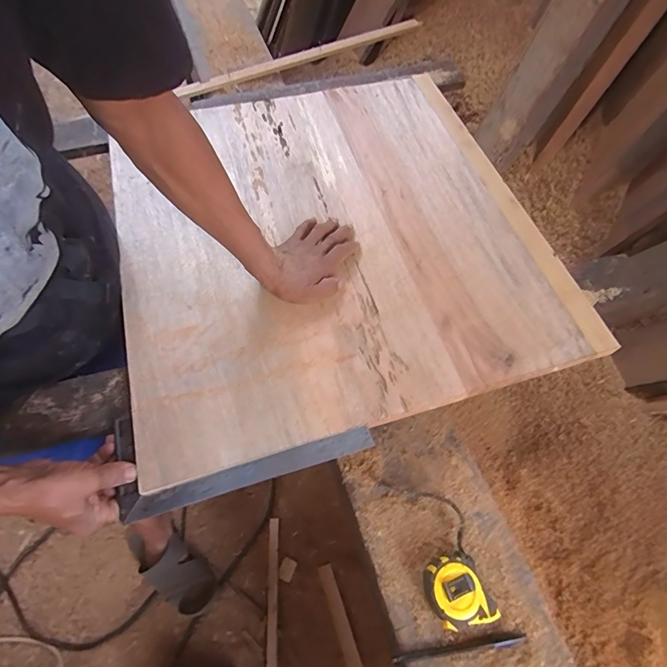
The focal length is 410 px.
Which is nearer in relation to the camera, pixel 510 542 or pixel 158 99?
pixel 158 99

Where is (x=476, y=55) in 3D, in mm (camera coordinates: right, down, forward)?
(367, -715, 1045)

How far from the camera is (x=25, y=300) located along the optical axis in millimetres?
368

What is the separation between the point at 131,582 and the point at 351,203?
3.369ft

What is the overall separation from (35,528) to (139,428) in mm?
839

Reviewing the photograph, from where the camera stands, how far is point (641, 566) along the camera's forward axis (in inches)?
31.53

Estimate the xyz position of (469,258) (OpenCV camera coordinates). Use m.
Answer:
(0.213, -0.118, 0.635)

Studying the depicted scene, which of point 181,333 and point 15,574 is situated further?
point 15,574

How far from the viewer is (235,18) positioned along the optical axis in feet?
3.231

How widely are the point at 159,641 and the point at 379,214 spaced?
1050 millimetres

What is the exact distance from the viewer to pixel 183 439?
0.495 m

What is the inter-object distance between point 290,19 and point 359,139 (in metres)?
1.133

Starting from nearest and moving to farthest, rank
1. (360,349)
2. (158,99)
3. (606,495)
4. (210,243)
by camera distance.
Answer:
(158,99)
(360,349)
(210,243)
(606,495)

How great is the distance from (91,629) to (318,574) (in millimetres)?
530

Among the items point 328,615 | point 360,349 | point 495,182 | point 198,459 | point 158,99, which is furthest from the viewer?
point 328,615

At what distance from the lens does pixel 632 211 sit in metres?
0.869

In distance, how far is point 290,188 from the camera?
2.286 ft

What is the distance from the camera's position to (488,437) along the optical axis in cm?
94.1

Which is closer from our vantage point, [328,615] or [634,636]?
[634,636]

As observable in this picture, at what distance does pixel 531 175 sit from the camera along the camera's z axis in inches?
38.85

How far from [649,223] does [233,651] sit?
4.308 ft

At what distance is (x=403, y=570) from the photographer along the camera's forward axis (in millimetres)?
482

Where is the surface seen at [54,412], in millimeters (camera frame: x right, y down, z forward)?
(-364, 103, 529)
